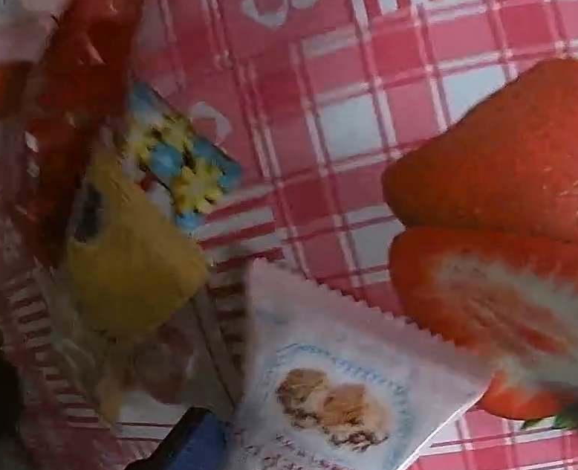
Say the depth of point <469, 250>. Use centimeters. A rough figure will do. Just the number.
9
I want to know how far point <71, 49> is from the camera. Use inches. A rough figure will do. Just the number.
4
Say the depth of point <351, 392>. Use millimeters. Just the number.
93
